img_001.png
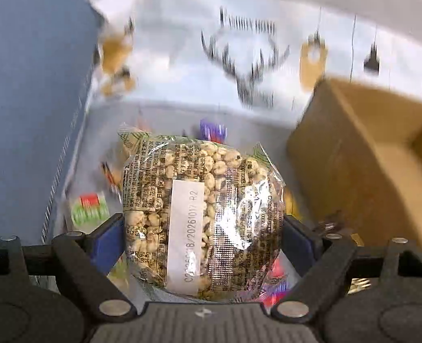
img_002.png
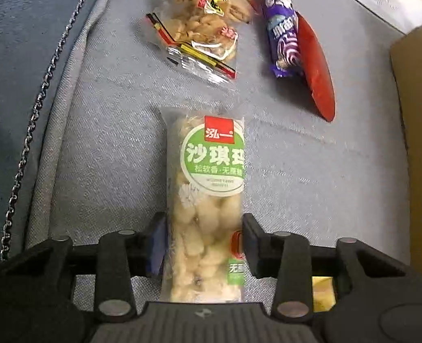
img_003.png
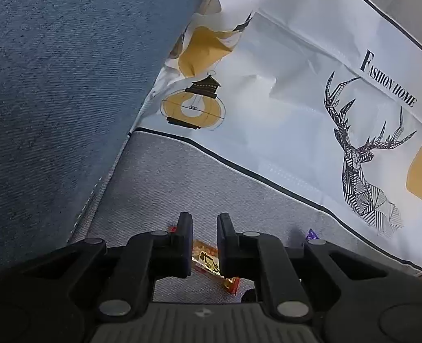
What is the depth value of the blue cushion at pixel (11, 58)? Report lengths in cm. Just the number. 7.8
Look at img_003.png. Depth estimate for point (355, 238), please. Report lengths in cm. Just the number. 31.2
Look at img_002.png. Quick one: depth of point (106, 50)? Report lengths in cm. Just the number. 19.4
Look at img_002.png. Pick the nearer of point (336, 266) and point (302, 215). point (336, 266)
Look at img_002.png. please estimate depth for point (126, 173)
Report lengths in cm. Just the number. 17.7
